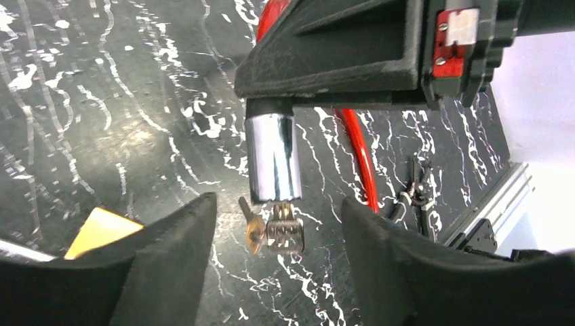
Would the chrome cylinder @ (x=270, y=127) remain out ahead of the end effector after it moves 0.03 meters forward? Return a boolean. False
